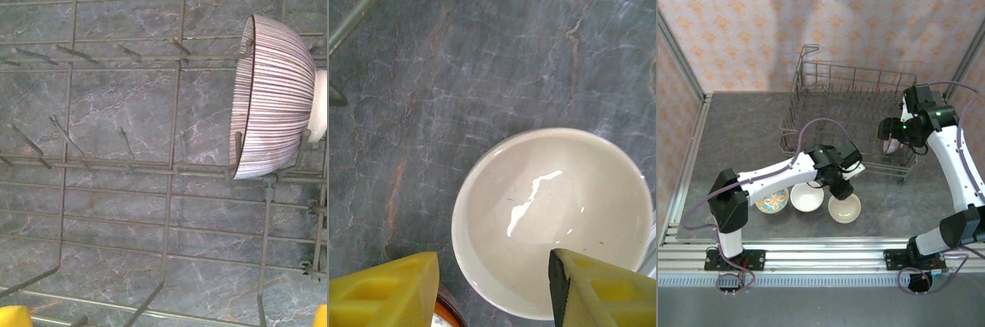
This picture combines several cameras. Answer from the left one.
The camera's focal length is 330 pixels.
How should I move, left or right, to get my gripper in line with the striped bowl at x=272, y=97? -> right
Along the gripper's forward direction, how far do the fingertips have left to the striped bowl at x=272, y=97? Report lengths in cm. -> roughly 12.1 centimeters
